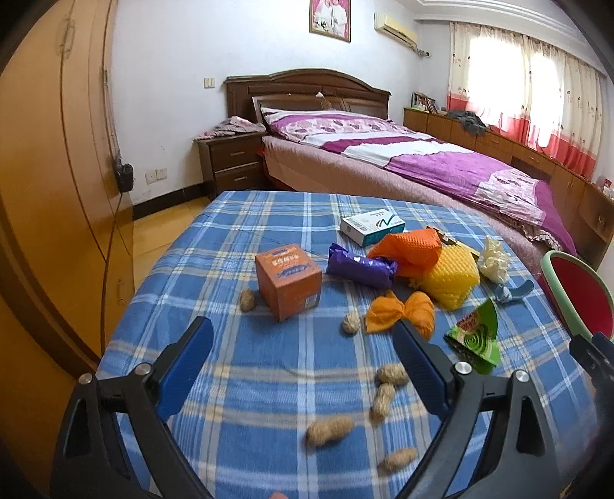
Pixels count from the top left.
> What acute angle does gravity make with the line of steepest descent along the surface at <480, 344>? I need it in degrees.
about 70 deg
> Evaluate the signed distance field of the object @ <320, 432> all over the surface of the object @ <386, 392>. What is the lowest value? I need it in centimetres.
about 1.8 cm
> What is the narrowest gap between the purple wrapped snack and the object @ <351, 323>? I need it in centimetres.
about 3.9 cm
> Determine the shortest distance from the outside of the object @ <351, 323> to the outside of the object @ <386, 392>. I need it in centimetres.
about 5.5 cm
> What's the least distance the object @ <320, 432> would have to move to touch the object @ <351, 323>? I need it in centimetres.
about 7.9 cm
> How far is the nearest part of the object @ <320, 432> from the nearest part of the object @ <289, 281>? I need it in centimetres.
about 9.6 cm
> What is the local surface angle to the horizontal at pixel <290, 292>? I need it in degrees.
about 87 deg
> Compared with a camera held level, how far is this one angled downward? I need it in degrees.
about 36 deg
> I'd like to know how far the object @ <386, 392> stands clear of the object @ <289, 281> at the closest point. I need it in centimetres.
about 9.5 cm
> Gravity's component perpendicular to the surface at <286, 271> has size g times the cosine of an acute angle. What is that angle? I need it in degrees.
about 1 deg
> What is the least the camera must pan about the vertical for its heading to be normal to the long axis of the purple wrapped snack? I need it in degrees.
about 19 deg
